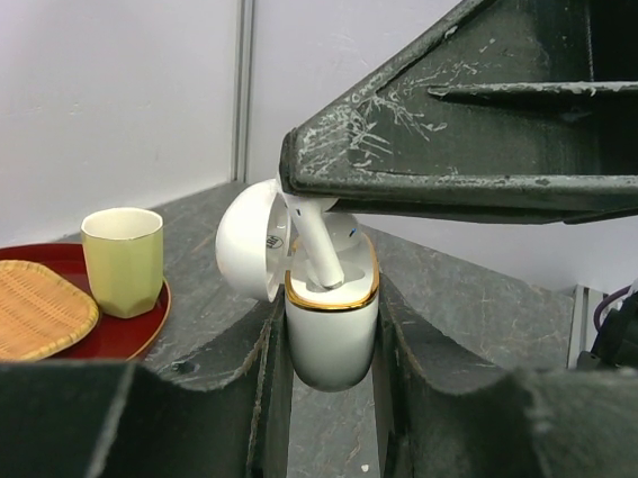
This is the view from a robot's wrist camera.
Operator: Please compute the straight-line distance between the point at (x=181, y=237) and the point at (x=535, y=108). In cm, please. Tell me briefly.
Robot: I'd say 68.3 cm.
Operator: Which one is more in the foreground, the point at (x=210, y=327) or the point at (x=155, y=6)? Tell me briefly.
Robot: Should be the point at (x=210, y=327).
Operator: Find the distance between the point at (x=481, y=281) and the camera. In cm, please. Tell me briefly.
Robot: Approximately 70.7 cm.
